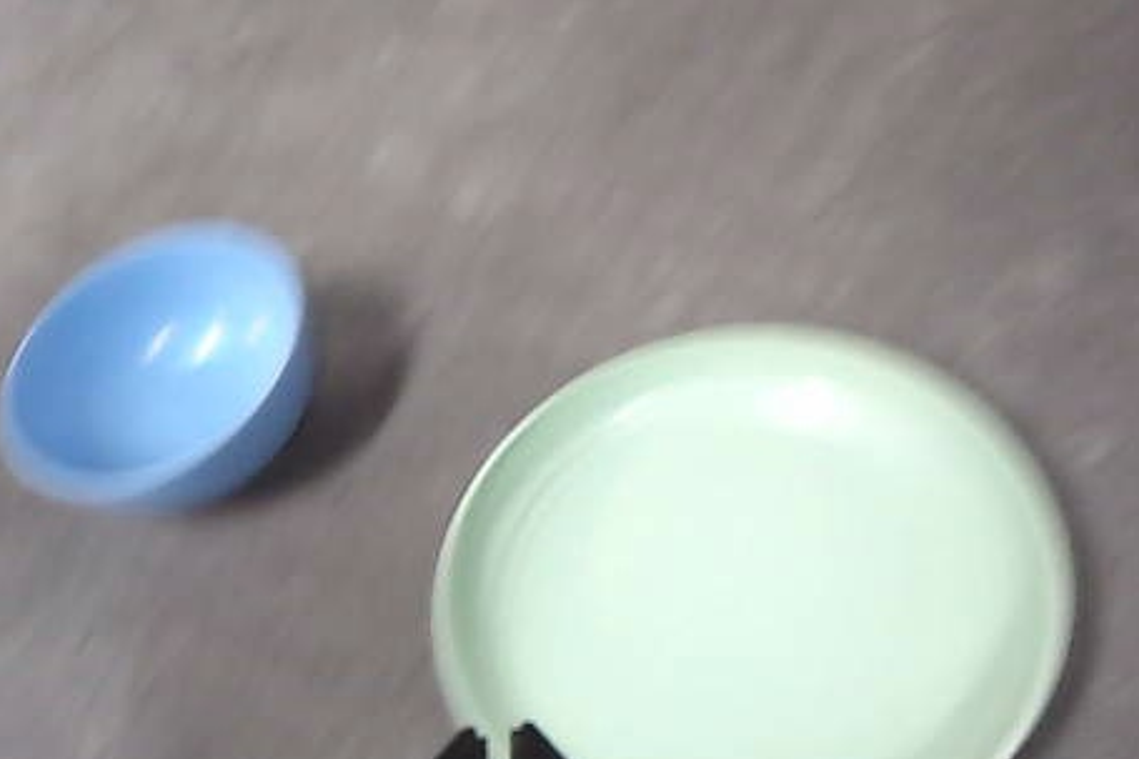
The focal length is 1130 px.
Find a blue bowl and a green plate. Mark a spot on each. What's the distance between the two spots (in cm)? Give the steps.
Blue bowl: pixel (158, 382), depth ≈ 51.7 cm
Green plate: pixel (759, 564), depth ≈ 39.4 cm
Gap across the image ≈ 25.7 cm
Depth gap = 51.7 - 39.4 = 12.3 cm
Straight-line distance = √(gap across the image² + depth gap²) = √(25.7² + 12.3²) = 28.5 cm
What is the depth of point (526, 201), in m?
0.525
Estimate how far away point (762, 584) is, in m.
0.390
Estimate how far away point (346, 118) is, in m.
0.596
